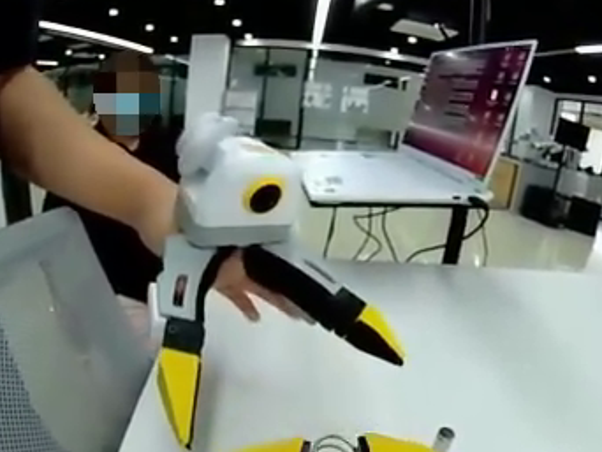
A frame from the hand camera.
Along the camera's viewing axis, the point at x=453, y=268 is 0.616 m out.
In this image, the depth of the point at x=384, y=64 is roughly 5.495 m.
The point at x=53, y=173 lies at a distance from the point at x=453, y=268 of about 0.605 m.
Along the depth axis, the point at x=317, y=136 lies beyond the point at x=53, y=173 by 5.568 m.
